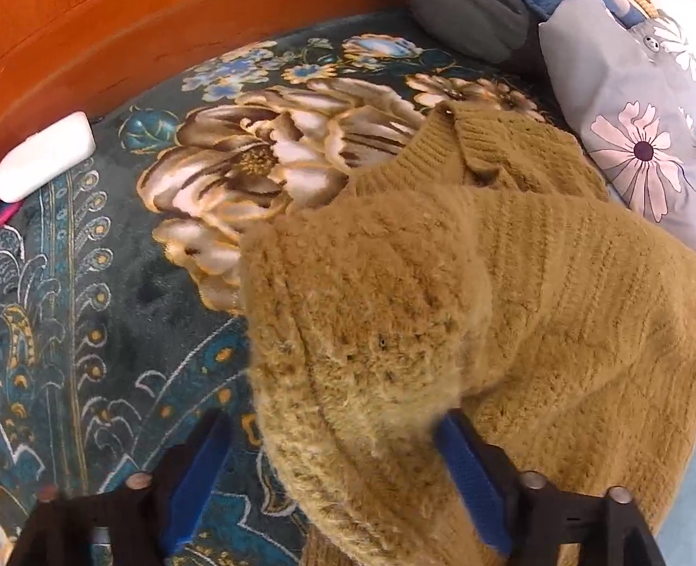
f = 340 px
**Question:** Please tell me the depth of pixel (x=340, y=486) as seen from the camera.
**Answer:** roughly 8.2 centimetres

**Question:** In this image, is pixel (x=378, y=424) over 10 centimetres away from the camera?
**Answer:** no

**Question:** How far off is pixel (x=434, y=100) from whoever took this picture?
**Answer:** roughly 24.5 centimetres

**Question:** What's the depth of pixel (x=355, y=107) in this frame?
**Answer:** roughly 22.9 centimetres

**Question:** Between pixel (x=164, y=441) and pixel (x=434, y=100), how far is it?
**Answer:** roughly 29.6 centimetres

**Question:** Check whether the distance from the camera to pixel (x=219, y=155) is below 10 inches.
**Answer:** yes

